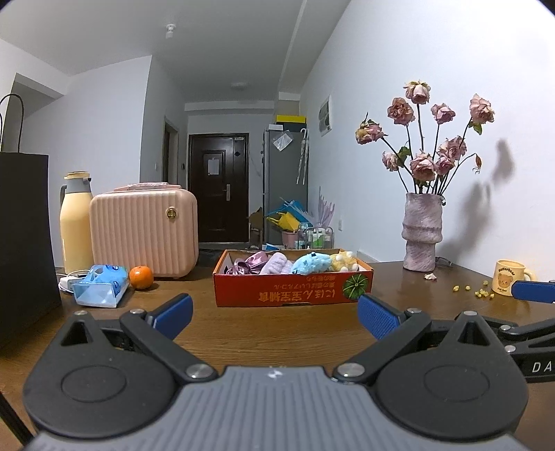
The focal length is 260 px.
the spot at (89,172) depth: 2.455m
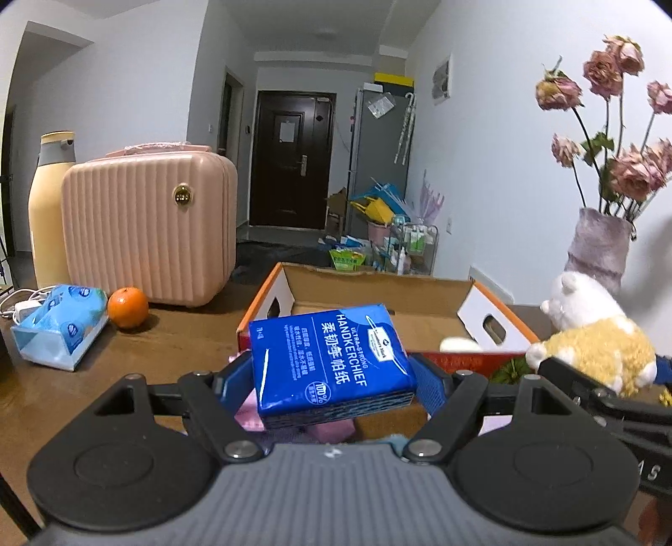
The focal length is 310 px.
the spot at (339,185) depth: 4.616m
